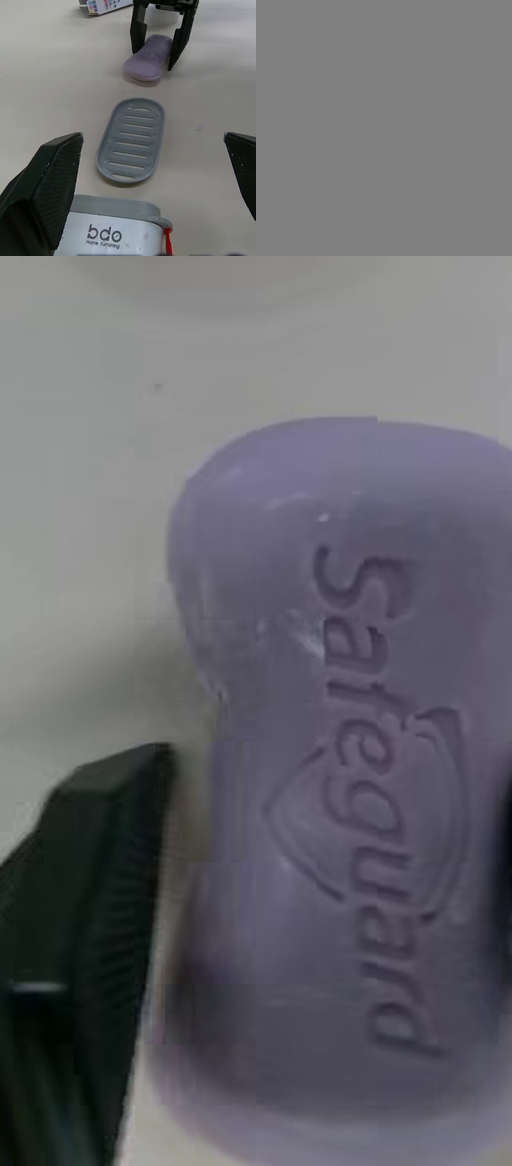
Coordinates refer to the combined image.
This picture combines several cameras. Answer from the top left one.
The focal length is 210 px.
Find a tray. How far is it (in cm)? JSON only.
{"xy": [131, 139], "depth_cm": 20.2}
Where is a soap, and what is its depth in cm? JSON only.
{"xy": [149, 59], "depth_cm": 26.4}
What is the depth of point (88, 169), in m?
0.192
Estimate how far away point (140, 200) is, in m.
0.167
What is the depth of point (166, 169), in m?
0.184
